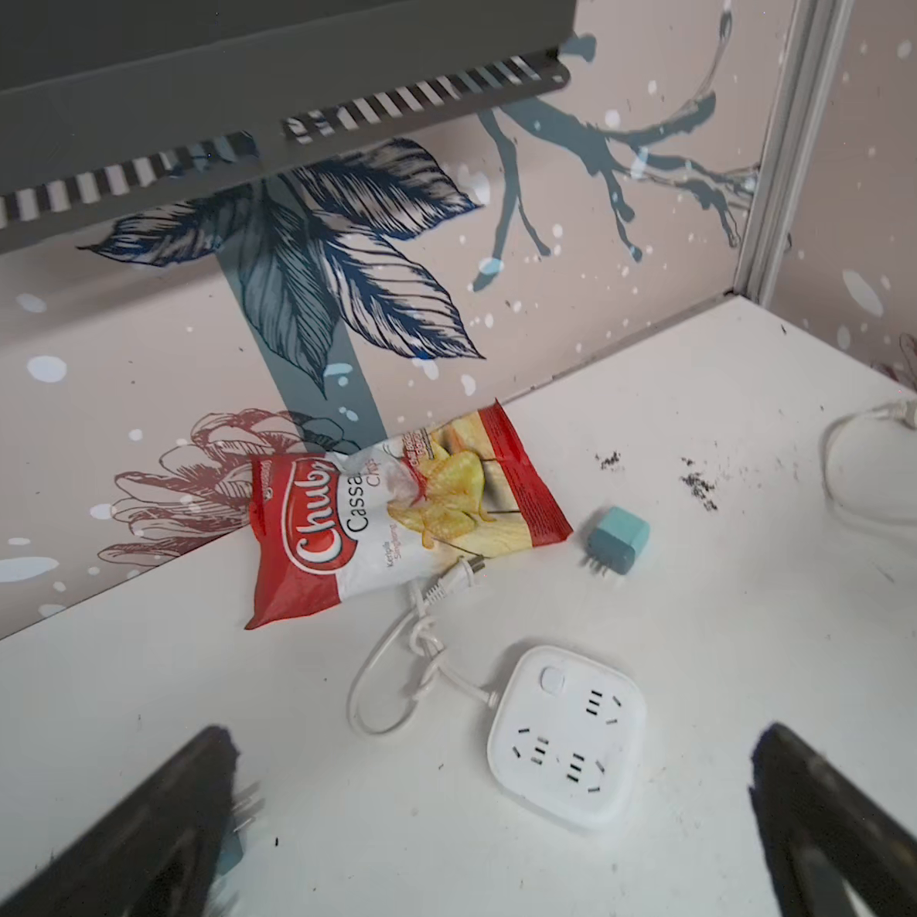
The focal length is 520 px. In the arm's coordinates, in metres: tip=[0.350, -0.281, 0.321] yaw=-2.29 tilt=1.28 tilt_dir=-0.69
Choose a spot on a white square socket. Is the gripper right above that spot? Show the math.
White square socket: pixel (567, 739)
Spot straight below the gripper: below the image
Gap right in the image ≈ 0.026 m
Gap up in the image ≈ 0.097 m
Image right, in the arm's axes = (cos(yaw), sin(yaw)) = (cos(-2.29), sin(-2.29)) = (-0.659, -0.752)
Image up, in the arm's axes = (-sin(yaw), cos(yaw)) = (0.752, -0.659)
Move = gap right × image right + gap up × image up = 0.026 × (-0.659, -0.752) + 0.097 × (0.752, -0.659) = (0.056, -0.083) m
Target = tip + move = (0.350, -0.281) + (0.056, -0.083) = (0.406, -0.364) m
Distance to move = √(0.056² + (-0.083)²) = 0.100 m
Lined up (within 0.02 m)? 0.100 ≥ 0.02, so no
